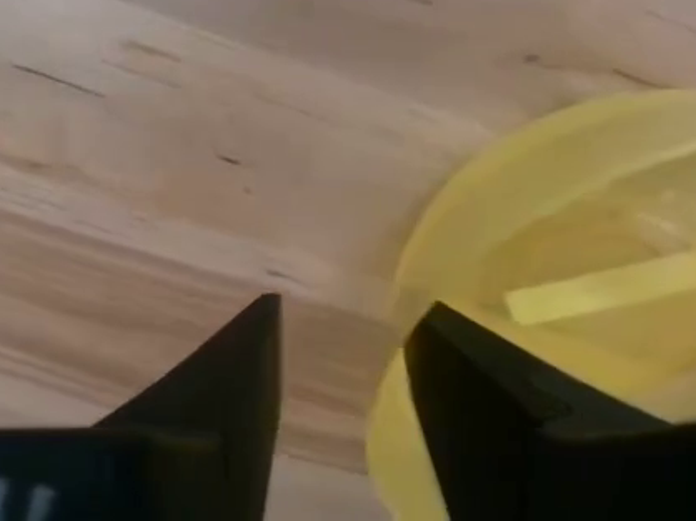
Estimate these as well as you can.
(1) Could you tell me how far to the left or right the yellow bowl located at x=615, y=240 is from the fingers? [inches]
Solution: Best guess: 2.5 in right.
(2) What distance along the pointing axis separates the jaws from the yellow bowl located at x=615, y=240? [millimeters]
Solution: Still 21 mm.
